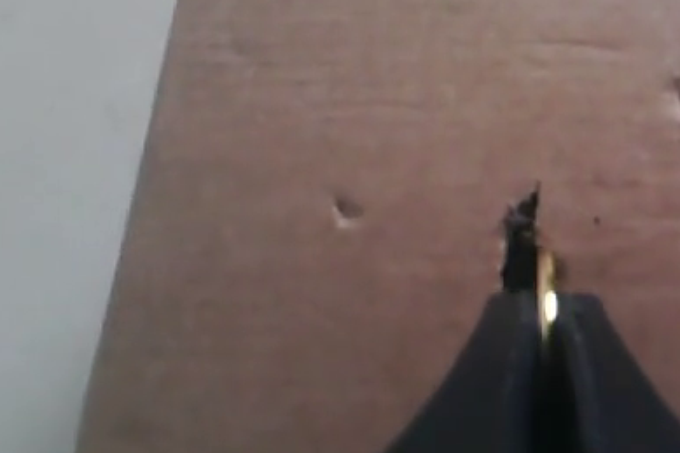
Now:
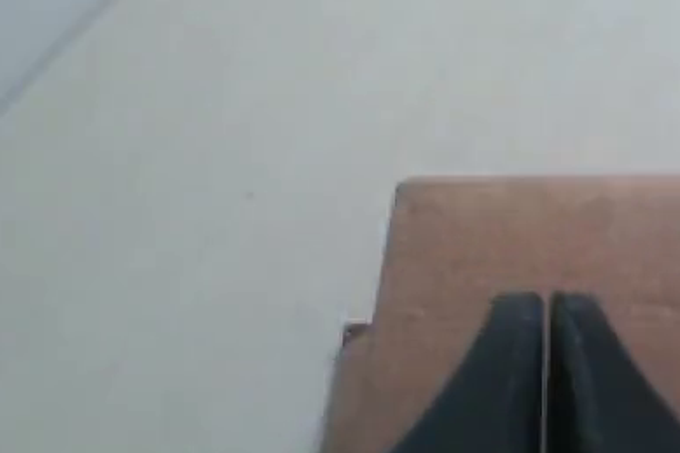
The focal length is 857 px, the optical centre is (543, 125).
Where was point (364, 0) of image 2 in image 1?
out of view
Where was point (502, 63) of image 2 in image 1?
out of view
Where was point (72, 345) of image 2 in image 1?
out of view
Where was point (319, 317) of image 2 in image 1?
[137, 116]
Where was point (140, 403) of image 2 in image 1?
out of view
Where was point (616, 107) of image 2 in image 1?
out of view
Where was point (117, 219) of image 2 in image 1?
out of view
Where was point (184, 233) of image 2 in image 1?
out of view
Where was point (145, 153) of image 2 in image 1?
out of view
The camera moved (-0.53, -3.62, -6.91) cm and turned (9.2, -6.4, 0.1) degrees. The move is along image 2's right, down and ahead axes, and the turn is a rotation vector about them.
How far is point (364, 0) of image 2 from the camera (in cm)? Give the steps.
Same point in image 1: out of view, so can't triangulate
Depth ≈ 44.6 cm
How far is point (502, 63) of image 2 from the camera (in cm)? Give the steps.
Same point in image 1: out of view, so can't triangulate
Depth ≈ 40.9 cm
